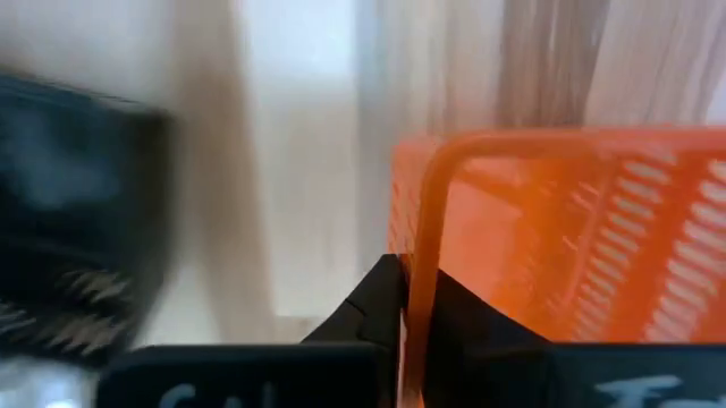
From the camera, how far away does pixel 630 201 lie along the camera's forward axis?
15.0 cm

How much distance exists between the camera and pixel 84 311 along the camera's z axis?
0.172m

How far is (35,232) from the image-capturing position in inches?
7.32

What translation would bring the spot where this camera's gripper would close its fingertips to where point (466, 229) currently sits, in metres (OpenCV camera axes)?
(0.035, -0.010, 0.054)

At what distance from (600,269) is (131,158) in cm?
21.7

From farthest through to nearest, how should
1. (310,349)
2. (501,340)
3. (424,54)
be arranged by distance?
1. (424,54)
2. (501,340)
3. (310,349)

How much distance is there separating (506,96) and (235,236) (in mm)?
136

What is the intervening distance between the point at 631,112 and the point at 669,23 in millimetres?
31

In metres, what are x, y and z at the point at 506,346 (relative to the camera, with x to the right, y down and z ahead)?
(0.022, 0.022, 0.057)

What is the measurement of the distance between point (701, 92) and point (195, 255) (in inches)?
8.95

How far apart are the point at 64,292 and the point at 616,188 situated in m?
0.255

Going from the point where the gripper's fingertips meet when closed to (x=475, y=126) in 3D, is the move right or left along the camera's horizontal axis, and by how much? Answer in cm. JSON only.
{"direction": "right", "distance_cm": 3.4}

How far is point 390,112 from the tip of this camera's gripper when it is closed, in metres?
0.070

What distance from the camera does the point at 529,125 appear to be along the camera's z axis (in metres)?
0.146

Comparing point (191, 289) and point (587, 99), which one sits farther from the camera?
point (191, 289)

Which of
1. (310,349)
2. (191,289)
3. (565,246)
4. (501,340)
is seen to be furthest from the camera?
(191,289)

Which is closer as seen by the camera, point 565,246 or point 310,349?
point 310,349

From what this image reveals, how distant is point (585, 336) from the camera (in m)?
0.174

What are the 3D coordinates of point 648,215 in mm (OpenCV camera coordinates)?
(117, 3, 151)

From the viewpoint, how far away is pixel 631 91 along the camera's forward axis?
138 millimetres

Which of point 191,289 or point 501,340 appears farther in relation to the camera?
point 191,289

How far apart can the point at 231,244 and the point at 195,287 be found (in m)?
0.036

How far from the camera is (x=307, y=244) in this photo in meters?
0.177

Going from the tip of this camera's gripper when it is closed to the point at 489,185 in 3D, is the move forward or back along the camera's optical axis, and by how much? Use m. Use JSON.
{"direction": "forward", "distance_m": 0.047}

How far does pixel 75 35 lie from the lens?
0.488 ft

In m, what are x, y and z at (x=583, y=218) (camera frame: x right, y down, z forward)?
(0.093, 0.004, 0.156)

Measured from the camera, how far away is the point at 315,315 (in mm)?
193
